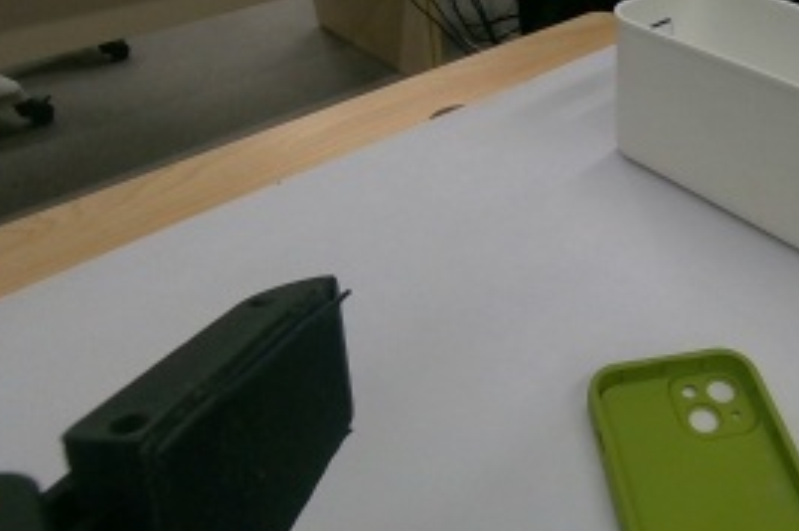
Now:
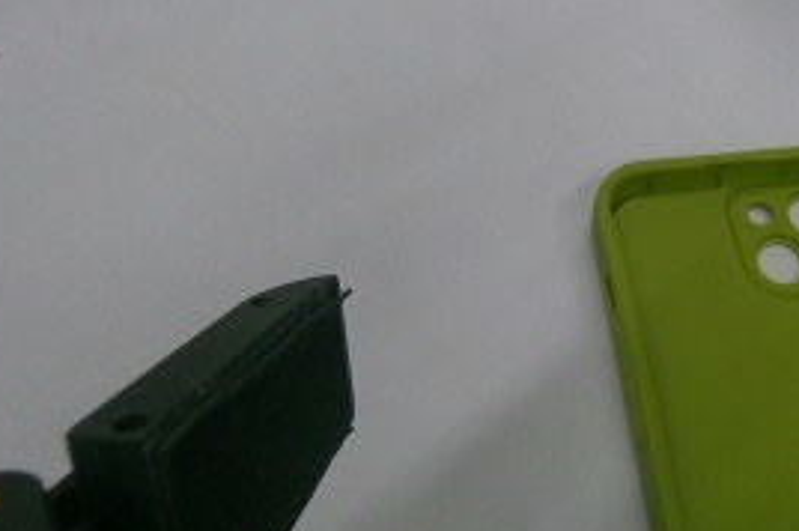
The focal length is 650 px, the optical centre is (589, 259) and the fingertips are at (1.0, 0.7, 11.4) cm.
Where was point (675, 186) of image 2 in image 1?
[636, 377]
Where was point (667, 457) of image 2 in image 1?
out of view
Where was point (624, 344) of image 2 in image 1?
[610, 471]
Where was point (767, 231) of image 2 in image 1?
[694, 401]
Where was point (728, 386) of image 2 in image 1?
[674, 494]
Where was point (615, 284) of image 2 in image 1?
[603, 436]
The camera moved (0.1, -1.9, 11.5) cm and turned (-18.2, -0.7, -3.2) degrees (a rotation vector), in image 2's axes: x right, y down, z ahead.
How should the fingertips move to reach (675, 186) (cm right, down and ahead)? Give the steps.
Same point in image 1: (636, 377)
Lens distortion: small
With the camera's turn undone = (636, 377) rotated by (18.2, 0.7, 3.2) degrees = (643, 171)
Shift in x = 643 - 675 = -32 px
Pixels from centre = 643 - 589 = 54 px
Depth = (focal length * move right - pixels from centre * move ahead) / shift = (650 * 0.1 - 54 * 11.5) / (-32) = (65 - 621) / (-32) = -556 / (-32) = 17.4 cm
Right of the camera = (x - centre x) * depth / focal length = (675 - 589) * 17.4 / 650 = 2.3 cm
Down from the camera = (y - centre y) * depth / focal length = (186 - 259) * 17.4 / 650 = -2.0 cm
Offset = (right, down, depth) - fingertips = (2.3, -2.0, 17.4) - (1.0, 0.7, 11.4) = (1.3, -2.7, 6.0) cm
Would the fingertips close on that exact spot? no
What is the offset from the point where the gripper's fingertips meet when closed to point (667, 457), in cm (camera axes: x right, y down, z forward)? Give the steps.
Same point in image 1: out of view, so can't triangulate
Depth by eye ≈ 13.9 cm
Right of the camera = (x - centre x) * depth / focal length = (667 - 589) * 13.9 / 650 = 1.7 cm
Down from the camera = (y - centre y) * depth / focal length = (457 - 259) * 13.9 / 650 = 4.2 cm
Offset = (right, down, depth) - fingertips = (1.7, 4.2, 13.9) - (1.0, 0.7, 11.4) = (0.7, 3.5, 2.5) cm
Would the fingertips close on that exact spot? no
